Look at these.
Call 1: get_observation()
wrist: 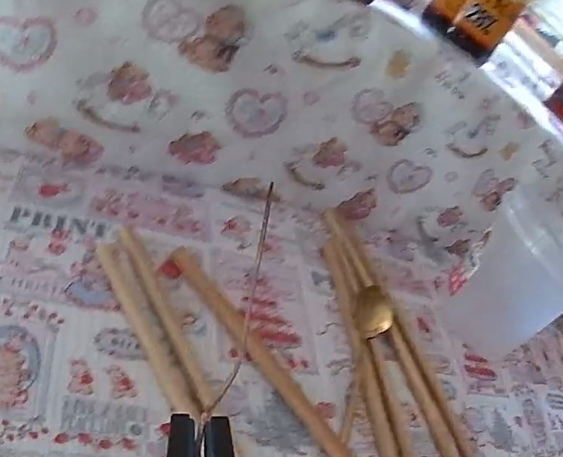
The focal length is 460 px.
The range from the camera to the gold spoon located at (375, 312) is 26 cm.
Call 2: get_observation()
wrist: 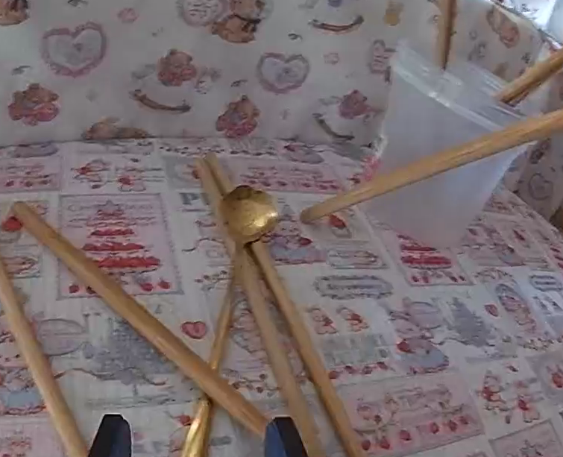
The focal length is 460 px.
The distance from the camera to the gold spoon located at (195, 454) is 14 cm.
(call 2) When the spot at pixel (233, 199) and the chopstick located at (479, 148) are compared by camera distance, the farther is the spot at pixel (233, 199).
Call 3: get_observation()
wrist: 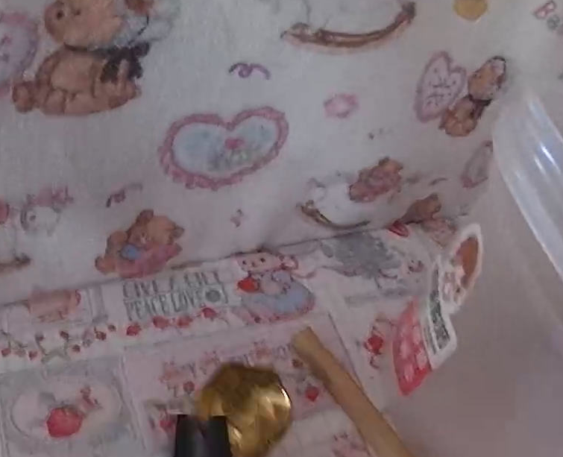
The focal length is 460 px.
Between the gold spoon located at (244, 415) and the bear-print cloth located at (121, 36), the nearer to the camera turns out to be the bear-print cloth.
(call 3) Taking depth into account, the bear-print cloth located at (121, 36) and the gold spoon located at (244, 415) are 10 cm apart.
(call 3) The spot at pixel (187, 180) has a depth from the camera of 13 cm.
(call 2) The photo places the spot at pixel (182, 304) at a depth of 19 cm.
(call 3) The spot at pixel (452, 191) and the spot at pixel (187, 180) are 12 cm apart.
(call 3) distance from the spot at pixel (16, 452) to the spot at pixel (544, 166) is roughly 15 cm
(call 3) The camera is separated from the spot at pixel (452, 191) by 20 cm.
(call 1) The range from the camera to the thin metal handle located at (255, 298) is 24 cm.
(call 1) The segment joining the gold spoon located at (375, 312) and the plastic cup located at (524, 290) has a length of 11 cm.
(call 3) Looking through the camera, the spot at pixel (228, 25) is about 9 cm away.
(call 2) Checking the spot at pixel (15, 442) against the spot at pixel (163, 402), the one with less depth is the spot at pixel (15, 442).
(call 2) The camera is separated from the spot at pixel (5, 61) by 20 cm.
